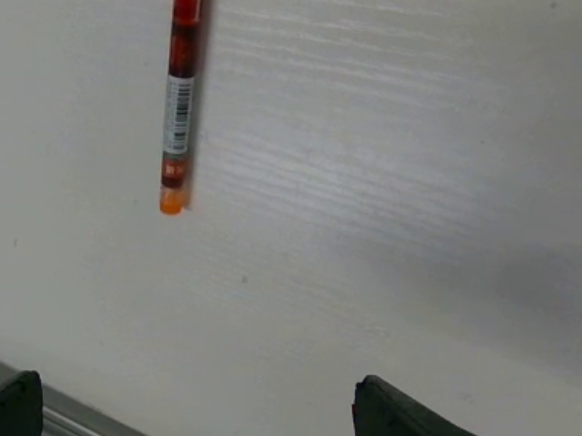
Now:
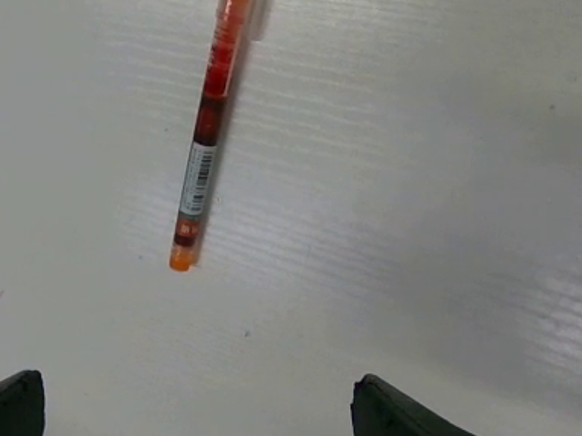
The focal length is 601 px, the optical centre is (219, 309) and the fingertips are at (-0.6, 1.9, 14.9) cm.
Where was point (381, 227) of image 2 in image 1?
[372, 161]
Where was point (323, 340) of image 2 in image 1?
[322, 286]
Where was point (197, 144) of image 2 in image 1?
[172, 77]
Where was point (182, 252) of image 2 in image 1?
[170, 194]
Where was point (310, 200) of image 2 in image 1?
[294, 132]
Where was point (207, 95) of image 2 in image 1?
[178, 21]
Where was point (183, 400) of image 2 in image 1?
[189, 347]
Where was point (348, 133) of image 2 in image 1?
[327, 54]
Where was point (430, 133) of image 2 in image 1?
[417, 47]
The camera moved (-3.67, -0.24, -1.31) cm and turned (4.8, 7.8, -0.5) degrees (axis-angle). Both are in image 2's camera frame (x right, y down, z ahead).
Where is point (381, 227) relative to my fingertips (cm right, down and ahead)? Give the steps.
Match in image 1: (372, 161)
Lens distortion: small
Corrected for the turn = (372, 161) rotated by (-4.8, -7.8, 0.5) degrees = (286, 217)
Parallax in x = 286 - 381 = -95 px
Pixels from centre = 286 - 219 = 67 px
Depth = (focal length × move right - pixels from centre × move ahead) / parallax = (601 × (-3.67) - 67 × (-1.31)) / (-95) = (-2205.67 - (-87.77)) / (-95) = -2117.9 / (-95) = 22.3 cm
Right of the camera = (x - centre x) × depth / focal length = (381 - 219) × 22.3 / 601 = 6.0 cm
Down from the camera = (y - centre y) × depth / focal length = (227 - 309) × 22.3 / 601 = -3.0 cm
From the fingertips = (right, down, depth) - fingertips = (6.0, -3.0, 22.3) - (-0.6, 1.9, 14.9) = (6.6, -4.9, 7.4) cm
Between the fingers? no
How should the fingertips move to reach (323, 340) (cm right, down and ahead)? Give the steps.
Match in image 1: (322, 286)
Lens distortion: small
Corrected for the turn = (322, 286) rotated by (-4.8, -7.8, 0.5) degrees = (239, 337)
Parallax in x = 239 - 323 = -84 px
Pixels from centre = 239 - 219 = 20 px
Depth = (focal length × move right - pixels from centre × move ahead) / parallax = (601 × (-3.67) - 20 × (-1.31)) / (-84) = (-2205.67 - (-26.2)) / (-84) = -2179.47 / (-84) = 25.9 cm
Right of the camera = (x - centre x) × depth / focal length = (323 - 219) × 25.9 / 601 = 4.5 cm
Down from the camera = (y - centre y) × depth / focal length = (340 - 309) × 25.9 / 601 = 1.3 cm
From the fingertips = (right, down, depth) - fingertips = (4.5, 1.3, 25.9) - (-0.6, 1.9, 14.9) = (5.1, -0.6, 11.0) cm
Between the fingers? no
